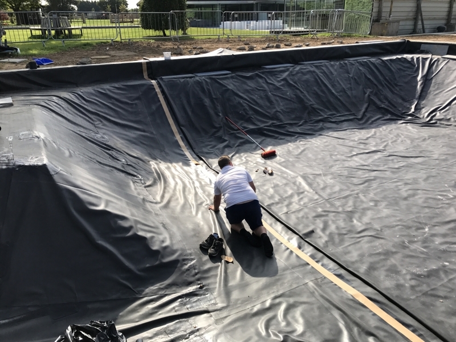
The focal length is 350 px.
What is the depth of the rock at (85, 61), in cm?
787.5
